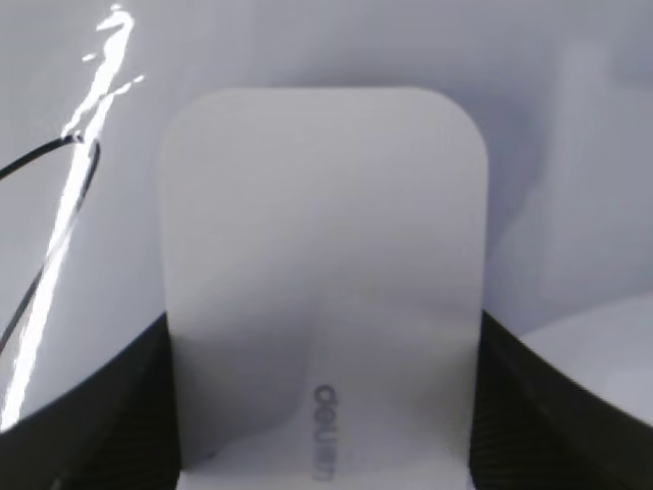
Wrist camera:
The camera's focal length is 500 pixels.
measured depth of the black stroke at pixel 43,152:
5.7 inches
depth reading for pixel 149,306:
6.1 inches
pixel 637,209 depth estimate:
4.8 inches
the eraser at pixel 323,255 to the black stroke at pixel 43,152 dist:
3.9 inches
